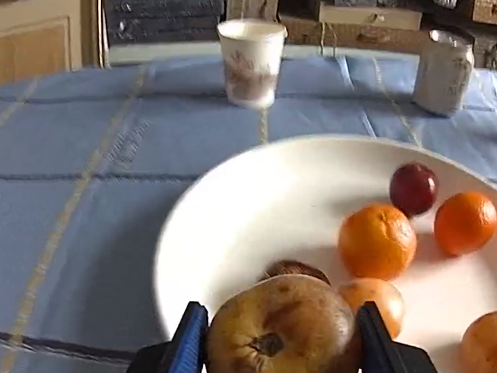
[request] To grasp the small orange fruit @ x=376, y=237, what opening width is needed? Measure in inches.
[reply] Approximately 1.8 inches.
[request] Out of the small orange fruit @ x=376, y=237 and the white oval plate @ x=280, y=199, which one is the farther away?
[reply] I think the white oval plate.
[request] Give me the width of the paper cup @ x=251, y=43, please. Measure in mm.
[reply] It's about 61 millimetres across.
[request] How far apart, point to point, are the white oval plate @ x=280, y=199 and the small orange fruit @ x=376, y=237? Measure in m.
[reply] 0.091 metres or so.
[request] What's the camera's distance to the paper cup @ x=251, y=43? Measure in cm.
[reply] The paper cup @ x=251, y=43 sits about 38.2 centimetres away.
